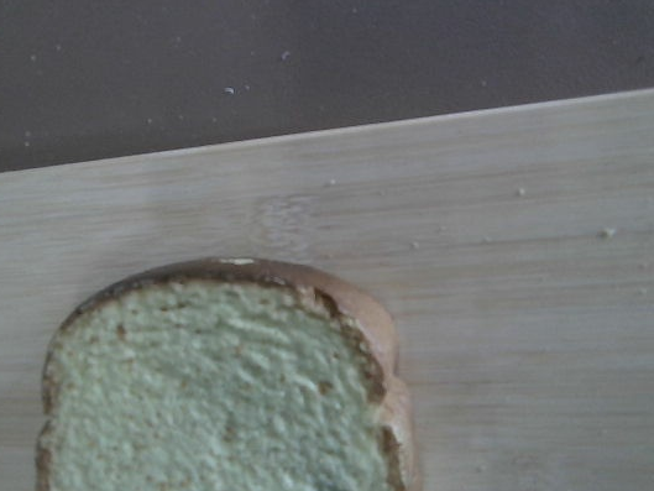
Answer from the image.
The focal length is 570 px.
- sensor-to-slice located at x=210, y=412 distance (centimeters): 14
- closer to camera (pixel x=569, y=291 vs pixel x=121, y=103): pixel x=569, y=291
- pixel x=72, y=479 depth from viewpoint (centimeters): 14
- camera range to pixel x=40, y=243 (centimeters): 19
